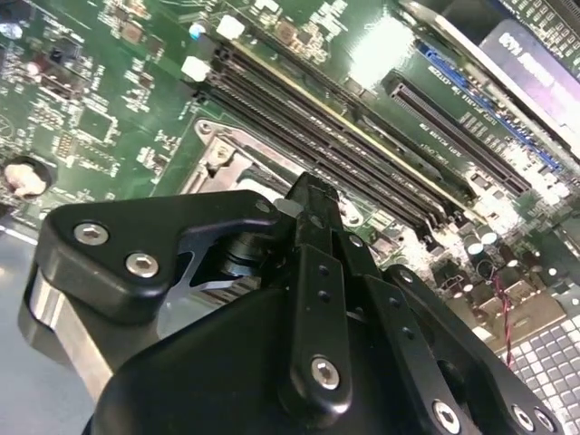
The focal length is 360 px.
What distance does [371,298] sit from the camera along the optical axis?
3.76 inches

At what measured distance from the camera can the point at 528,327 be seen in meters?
0.209

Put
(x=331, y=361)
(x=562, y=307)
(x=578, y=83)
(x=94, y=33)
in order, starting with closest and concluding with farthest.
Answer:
1. (x=331, y=361)
2. (x=578, y=83)
3. (x=94, y=33)
4. (x=562, y=307)

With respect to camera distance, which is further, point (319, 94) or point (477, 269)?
point (477, 269)

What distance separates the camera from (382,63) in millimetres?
155

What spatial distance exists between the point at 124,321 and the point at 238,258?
44 mm

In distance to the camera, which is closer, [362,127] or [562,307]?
[362,127]

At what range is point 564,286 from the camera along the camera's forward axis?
7.78 inches

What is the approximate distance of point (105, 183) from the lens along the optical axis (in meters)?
0.197

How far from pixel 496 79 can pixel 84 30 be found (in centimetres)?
15.8

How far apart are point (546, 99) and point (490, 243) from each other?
0.461ft

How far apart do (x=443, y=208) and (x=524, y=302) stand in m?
0.087

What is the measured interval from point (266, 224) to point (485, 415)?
0.241 ft

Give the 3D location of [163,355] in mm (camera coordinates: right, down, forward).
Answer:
(-22, 24, 61)

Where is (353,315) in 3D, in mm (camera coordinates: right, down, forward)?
(17, 27, 96)

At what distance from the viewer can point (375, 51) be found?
152 mm

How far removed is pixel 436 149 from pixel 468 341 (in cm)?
10.6

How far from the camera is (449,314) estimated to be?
11.1cm

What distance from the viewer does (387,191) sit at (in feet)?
0.630

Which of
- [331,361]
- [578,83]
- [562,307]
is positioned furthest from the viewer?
[562,307]

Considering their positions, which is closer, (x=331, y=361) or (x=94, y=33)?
(x=331, y=361)

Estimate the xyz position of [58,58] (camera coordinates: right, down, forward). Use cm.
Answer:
(-9.9, -6.8, 15.3)

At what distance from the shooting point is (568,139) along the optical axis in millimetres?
98
